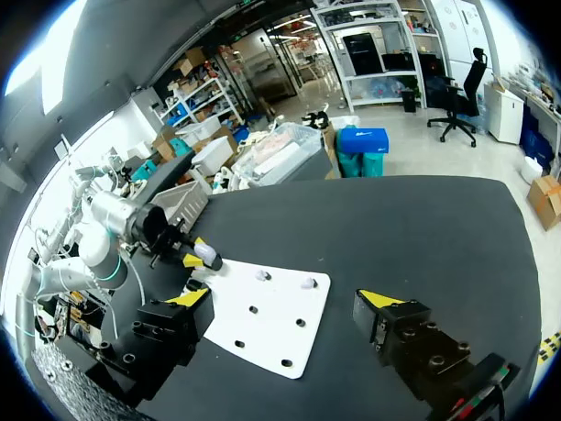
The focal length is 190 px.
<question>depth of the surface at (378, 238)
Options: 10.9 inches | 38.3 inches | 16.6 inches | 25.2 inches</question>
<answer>10.9 inches</answer>
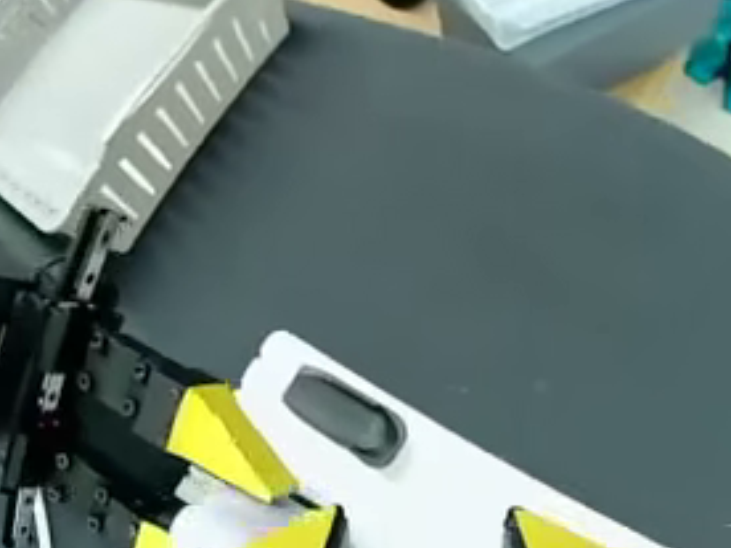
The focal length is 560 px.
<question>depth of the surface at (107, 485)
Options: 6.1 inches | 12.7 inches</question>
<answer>6.1 inches</answer>
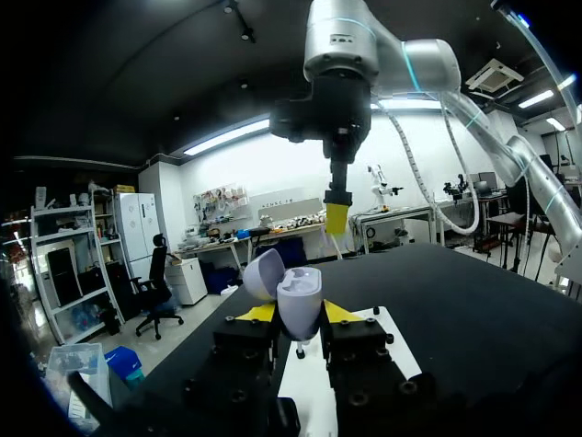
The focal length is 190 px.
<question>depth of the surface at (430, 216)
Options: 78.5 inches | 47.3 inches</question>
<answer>78.5 inches</answer>
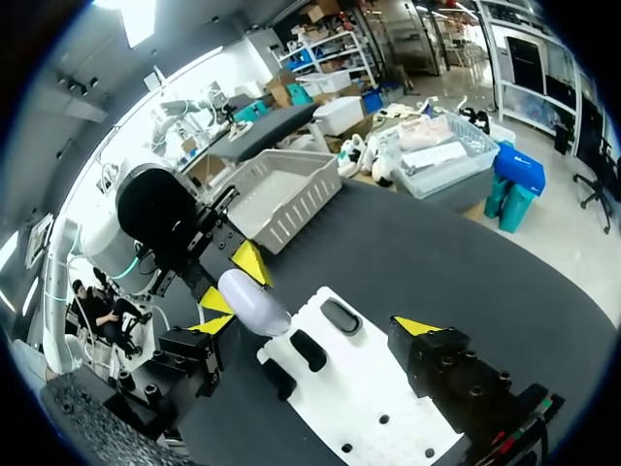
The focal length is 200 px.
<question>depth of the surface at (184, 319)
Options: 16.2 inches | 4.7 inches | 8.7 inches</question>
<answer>16.2 inches</answer>
